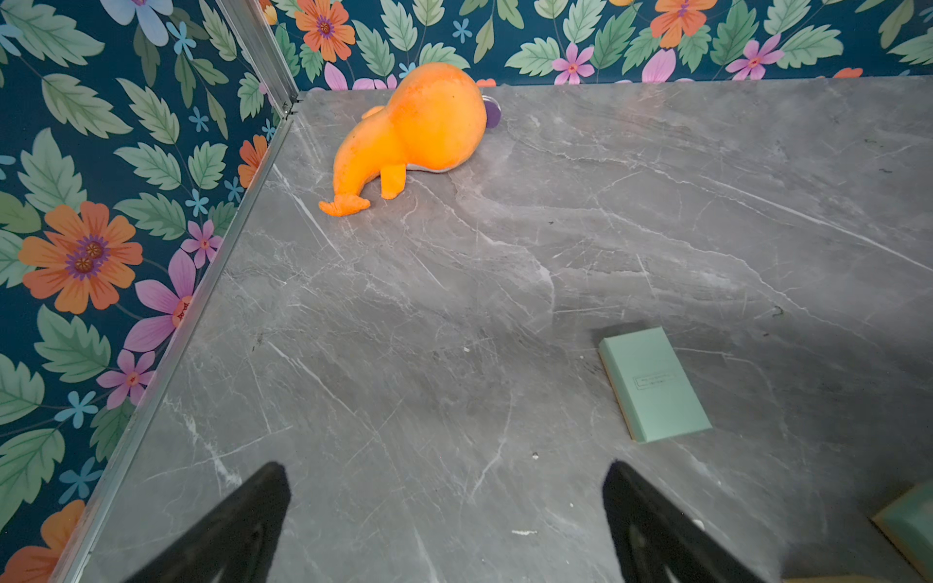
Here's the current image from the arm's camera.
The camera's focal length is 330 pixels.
**Question:** How far is the mint-green box at (662, 409) beyond where the jaws currently end, along the gripper axis in centimetres?
**Answer:** 13 cm more.

**Question:** How far do I need to slide sideways to line up with the mint-green box at (662, 409) in centimetres?
**Answer:** 17 cm right, more or less.

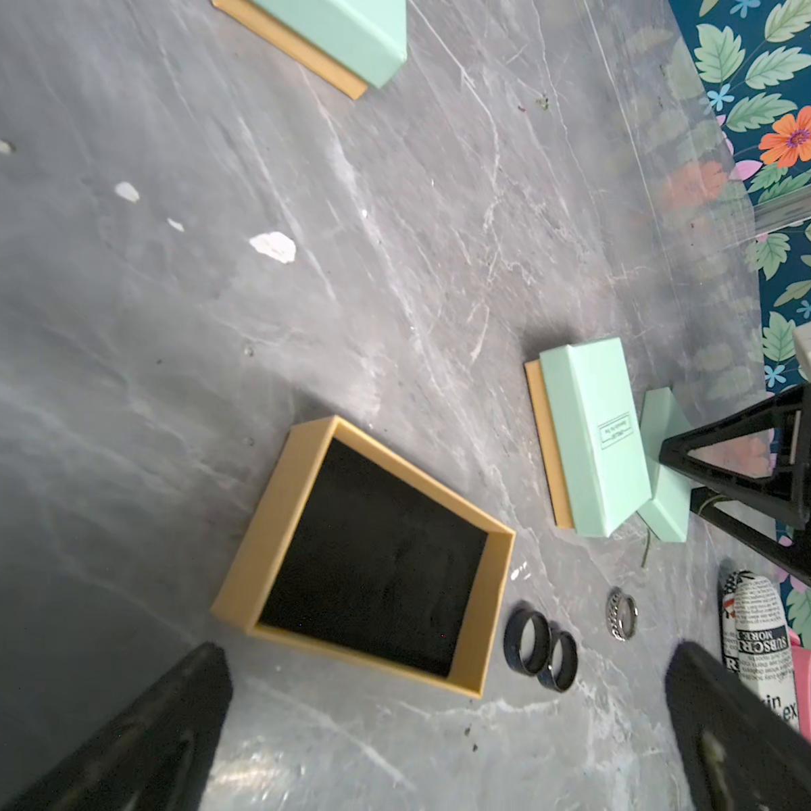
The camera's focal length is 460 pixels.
**Question:** How far is the mint-green box at (584, 370) beyond where the jaws currently end, along the gripper axis in centimetres?
**Answer:** 12 cm more.

**Question:** How far do I need to slide sideways to line up with the mint-green box at (584, 370) in centimetres?
**Answer:** 5 cm right, more or less.

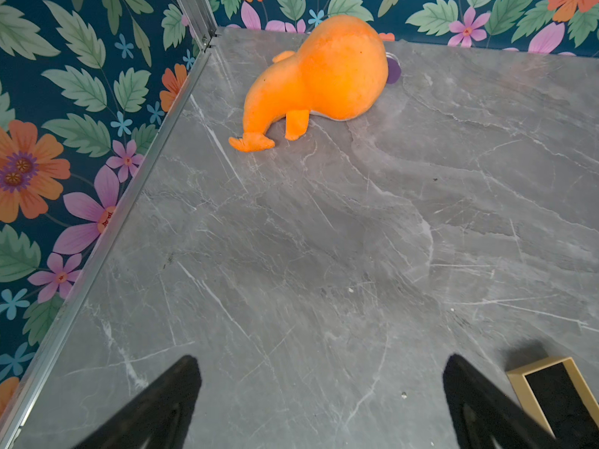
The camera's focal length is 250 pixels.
**Question:** How far is the orange plush toy beyond where the jaws currently end, along the gripper axis in centimetres?
**Answer:** 28 cm more.

**Question:** How far do I need to slide sideways to line up with the tan box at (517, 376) in centimetres?
**Answer:** 17 cm right, more or less.

